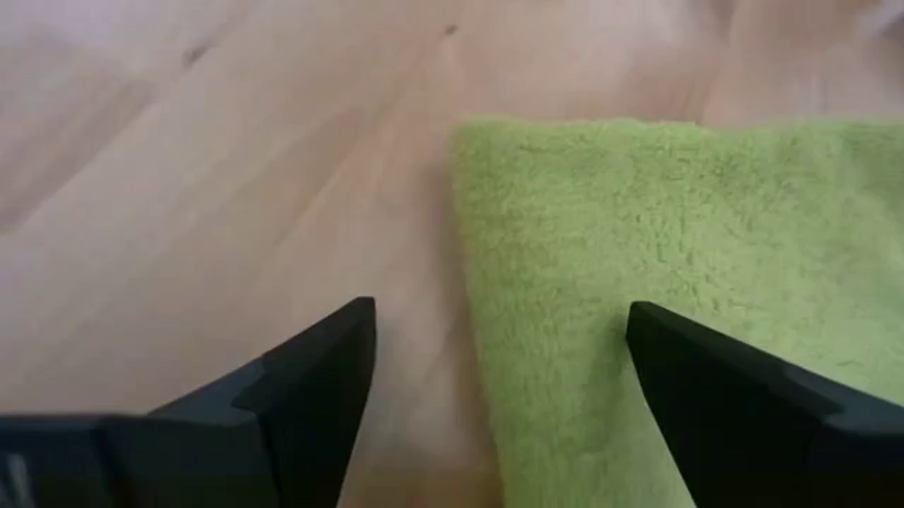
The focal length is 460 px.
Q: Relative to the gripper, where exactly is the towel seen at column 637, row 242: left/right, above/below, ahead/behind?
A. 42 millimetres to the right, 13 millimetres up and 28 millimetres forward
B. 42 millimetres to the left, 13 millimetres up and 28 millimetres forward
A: A. 42 millimetres to the right, 13 millimetres up and 28 millimetres forward
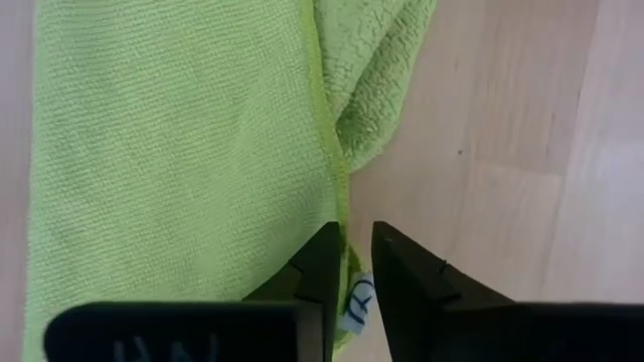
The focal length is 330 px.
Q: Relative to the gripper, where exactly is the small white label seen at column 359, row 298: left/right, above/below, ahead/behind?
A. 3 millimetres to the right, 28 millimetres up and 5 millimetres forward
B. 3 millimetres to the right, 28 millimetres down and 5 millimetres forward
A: B. 3 millimetres to the right, 28 millimetres down and 5 millimetres forward
